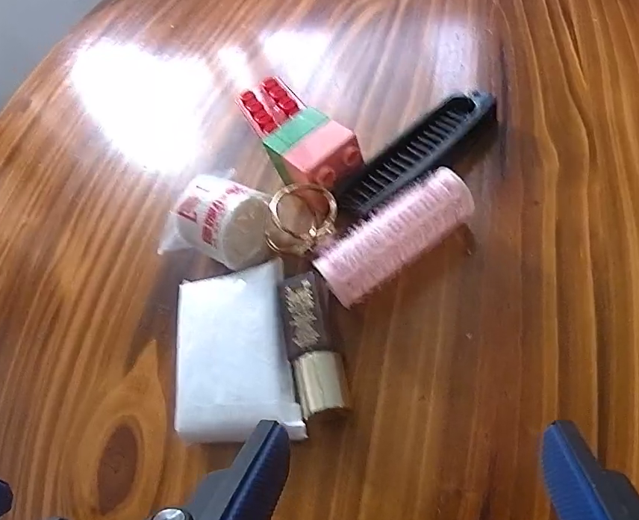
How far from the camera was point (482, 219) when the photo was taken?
202mm

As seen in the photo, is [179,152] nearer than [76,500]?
No

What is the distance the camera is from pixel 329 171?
0.687ft

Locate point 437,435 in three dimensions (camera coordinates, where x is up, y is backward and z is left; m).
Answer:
(-0.065, -0.159, -0.043)

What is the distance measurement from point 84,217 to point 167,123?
9.1cm

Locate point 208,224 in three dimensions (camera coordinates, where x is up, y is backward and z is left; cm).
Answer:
(1.6, -20.3, 5.0)

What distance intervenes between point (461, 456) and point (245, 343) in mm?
96

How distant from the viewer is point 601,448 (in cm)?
13.5

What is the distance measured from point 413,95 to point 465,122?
56 mm

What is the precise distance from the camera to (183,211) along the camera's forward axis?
213mm

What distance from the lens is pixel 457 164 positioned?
0.731ft

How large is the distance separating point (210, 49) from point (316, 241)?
27.0cm

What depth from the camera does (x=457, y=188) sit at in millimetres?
183

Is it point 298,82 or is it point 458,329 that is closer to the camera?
point 458,329

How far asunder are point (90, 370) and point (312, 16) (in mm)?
314

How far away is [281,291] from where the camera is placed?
0.624 ft

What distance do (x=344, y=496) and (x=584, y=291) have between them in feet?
0.42

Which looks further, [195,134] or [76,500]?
[195,134]

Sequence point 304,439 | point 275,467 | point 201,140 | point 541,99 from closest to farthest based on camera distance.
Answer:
1. point 275,467
2. point 304,439
3. point 541,99
4. point 201,140

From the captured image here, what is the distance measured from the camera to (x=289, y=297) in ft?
0.61

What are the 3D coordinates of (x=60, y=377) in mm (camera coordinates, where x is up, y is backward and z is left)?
(-63, -235, 157)

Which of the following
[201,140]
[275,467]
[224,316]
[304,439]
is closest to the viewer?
[275,467]

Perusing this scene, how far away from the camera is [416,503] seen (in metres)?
0.15
